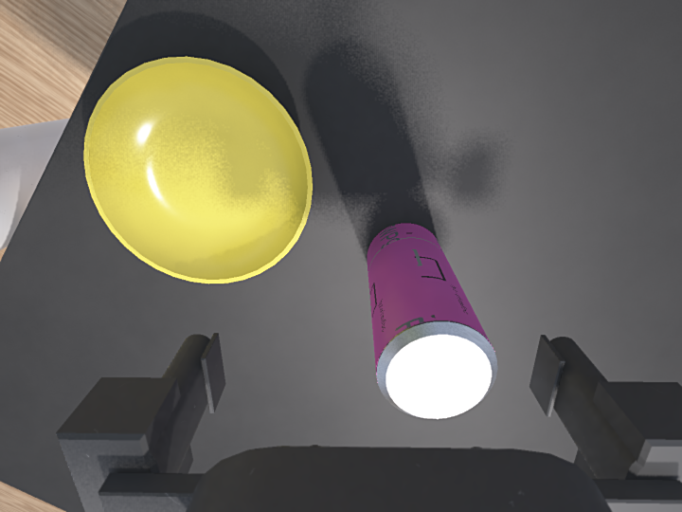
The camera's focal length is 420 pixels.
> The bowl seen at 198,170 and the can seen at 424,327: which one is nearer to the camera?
the can
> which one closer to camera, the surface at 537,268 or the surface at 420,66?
the surface at 420,66
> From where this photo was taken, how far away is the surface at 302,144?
~24.5 cm
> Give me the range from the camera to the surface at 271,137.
~26.2 cm
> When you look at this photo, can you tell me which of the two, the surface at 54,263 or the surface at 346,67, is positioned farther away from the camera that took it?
the surface at 54,263
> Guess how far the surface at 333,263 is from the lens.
~30.6 cm
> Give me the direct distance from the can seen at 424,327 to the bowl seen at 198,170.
~18.8 cm
